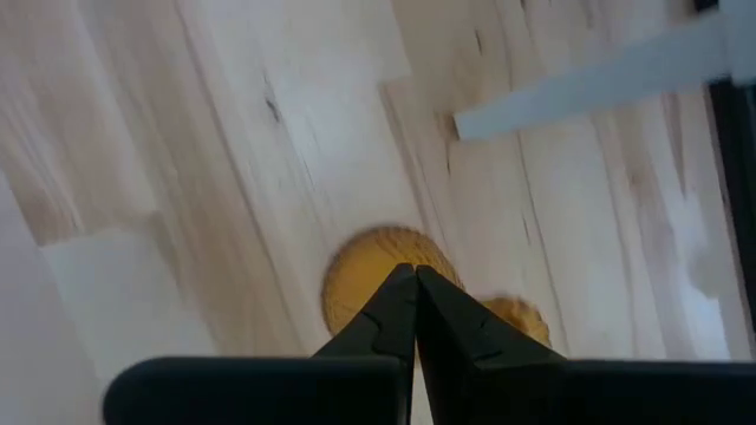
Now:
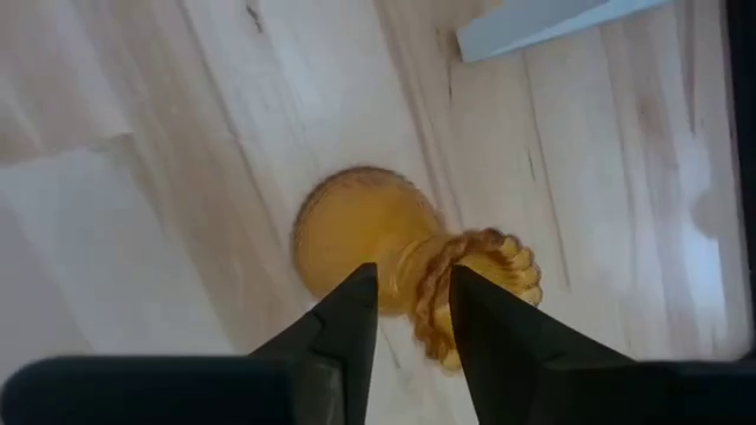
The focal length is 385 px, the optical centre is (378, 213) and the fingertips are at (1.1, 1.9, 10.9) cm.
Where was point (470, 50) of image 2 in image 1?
[466, 130]
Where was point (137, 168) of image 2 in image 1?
[163, 241]
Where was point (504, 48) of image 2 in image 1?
[502, 130]
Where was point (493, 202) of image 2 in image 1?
[494, 266]
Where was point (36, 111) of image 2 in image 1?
[81, 195]
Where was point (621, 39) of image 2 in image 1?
[612, 122]
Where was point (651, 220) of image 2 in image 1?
[648, 281]
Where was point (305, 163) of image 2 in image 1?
[314, 233]
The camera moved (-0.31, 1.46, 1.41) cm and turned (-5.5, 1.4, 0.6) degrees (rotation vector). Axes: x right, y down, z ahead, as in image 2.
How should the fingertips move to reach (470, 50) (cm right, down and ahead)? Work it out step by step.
Same point in image 1: (466, 130)
Lens distortion: small
Without the rotation = (466, 130) rotated by (5.5, -1.4, -0.6) degrees = (457, 90)
Disparity in y = 90 - 50 = 40 px
Pixels from centre = 90 - 213 = -123 px
Depth = (focal length · move down - pixels from centre · move ahead) / disparity = (385 · 1.46 - (-123) · 1.41) / 40 = (562.1 - (-173.43)) / 40 = 735.53 / 40 = 18.4 cm
Right of the camera = (x - centre x) · depth / focal length = (470 - 378) · 18.4 / 385 = 4.4 cm
Down from the camera = (y - centre y) · depth / focal length = (50 - 213) · 18.4 / 385 = -7.8 cm
From the fingertips = (right, down, depth) - fingertips = (4.4, -7.8, 18.4) - (1.1, 1.9, 10.9) = (3.3, -9.7, 7.5) cm
Between the fingers? no
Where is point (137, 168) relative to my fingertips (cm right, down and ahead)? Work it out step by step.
Same point in image 1: (163, 241)
Lens distortion: small
Without the rotation = (163, 241) rotated by (5.5, -1.4, -0.6) degrees = (151, 206)
Disparity in y = 206 - 168 = 38 px
Pixels from centre = 206 - 213 = -7 px
Depth = (focal length · move down - pixels from centre · move ahead) / disparity = (385 · 1.46 - (-7) · 1.41) / 38 = (562.1 - (-9.87)) / 38 = 571.97 / 38 = 15.1 cm
Right of the camera ≈ -9.6 cm
Down from the camera ≈ -1.8 cm
From the fingertips = (right, down, depth) - fingertips = (-9.6, -1.8, 15.1) - (1.1, 1.9, 10.9) = (-10.7, -3.7, 4.2) cm
Between the fingers? no
